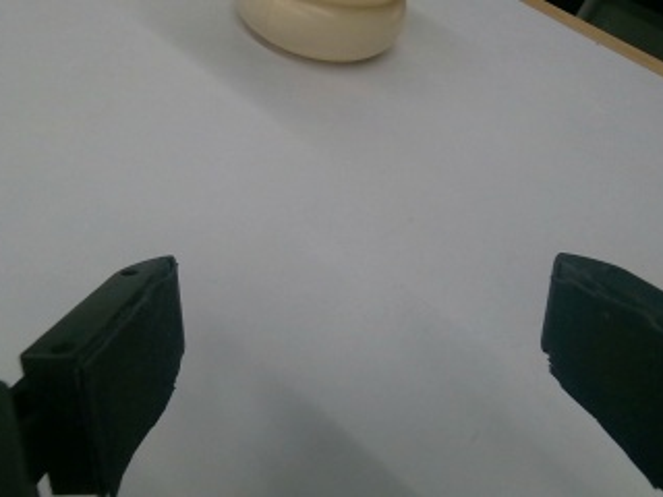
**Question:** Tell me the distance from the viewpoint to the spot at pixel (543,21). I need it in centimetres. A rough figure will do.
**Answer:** It's 37 cm away.

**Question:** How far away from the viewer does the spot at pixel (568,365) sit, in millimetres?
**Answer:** 89 mm, roughly.

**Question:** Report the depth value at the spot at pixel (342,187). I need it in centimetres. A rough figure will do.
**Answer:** Maybe 20 cm.

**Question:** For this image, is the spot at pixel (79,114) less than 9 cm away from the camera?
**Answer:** Nope.

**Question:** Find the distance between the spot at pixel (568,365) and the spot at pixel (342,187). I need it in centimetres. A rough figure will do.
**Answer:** I get 13 cm.

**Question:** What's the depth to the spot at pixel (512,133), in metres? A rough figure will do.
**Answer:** I'd estimate 0.25 m.

